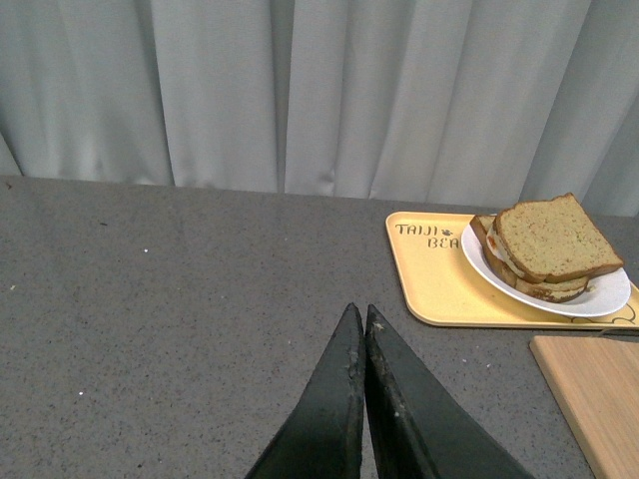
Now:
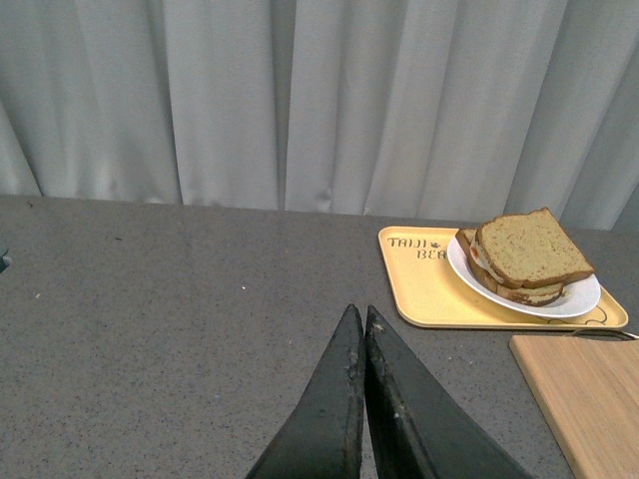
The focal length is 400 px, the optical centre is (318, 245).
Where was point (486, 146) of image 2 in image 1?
[505, 125]
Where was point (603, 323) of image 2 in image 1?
[632, 322]
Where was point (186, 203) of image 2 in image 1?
[178, 184]
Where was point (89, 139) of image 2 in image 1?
[71, 114]
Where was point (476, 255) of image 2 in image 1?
[494, 246]
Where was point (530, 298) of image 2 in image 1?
[553, 294]
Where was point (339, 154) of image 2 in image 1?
[344, 132]
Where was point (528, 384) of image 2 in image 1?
[552, 391]
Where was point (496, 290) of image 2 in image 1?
[515, 285]
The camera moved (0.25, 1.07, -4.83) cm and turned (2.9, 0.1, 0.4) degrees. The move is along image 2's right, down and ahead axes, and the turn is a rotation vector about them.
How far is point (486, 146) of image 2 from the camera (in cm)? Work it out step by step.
In image 1: (505, 125)
Lens distortion: small
Corrected for the turn = (505, 125) rotated by (-2.9, -0.1, -0.4) degrees = (501, 146)
Parallax in x = 501 - 486 = 15 px
Pixels from centre = 501 - 318 = 183 px
Depth = (focal length × move right - pixels from centre × move ahead) / parallax = (400 × 0.25 - 183 × (-4.83)) / 15 = (100 - (-883.89)) / 15 = 983.89 / 15 = 65.6 cm
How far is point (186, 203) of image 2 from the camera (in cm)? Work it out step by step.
In image 1: (178, 184)
Lens distortion: small
Corrected for the turn = (178, 184) rotated by (-2.9, -0.1, -0.4) degrees = (178, 206)
Parallax in x = 178 - 186 = -8 px, too small to triangulate
Estimated depth ≈ 73.0 cm
